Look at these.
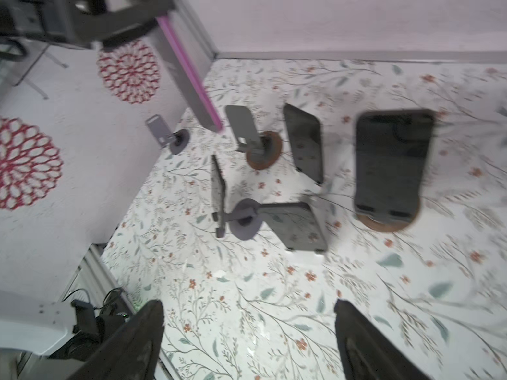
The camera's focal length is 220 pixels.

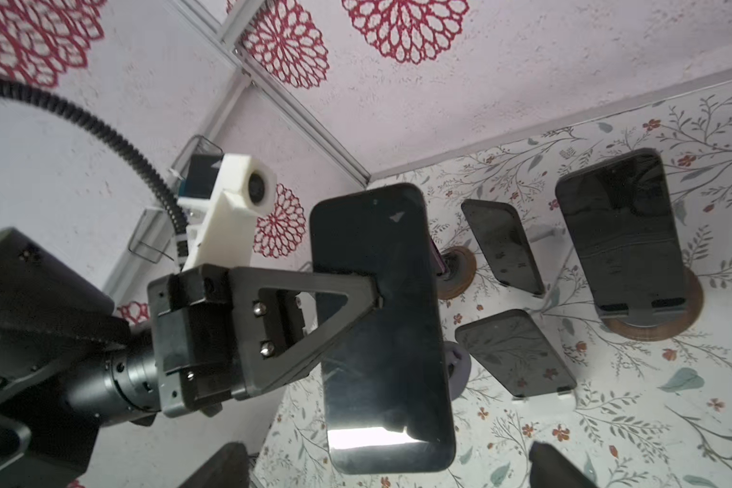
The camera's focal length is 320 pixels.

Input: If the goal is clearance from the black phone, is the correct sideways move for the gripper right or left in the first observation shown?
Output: left
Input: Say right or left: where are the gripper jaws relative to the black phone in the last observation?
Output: left
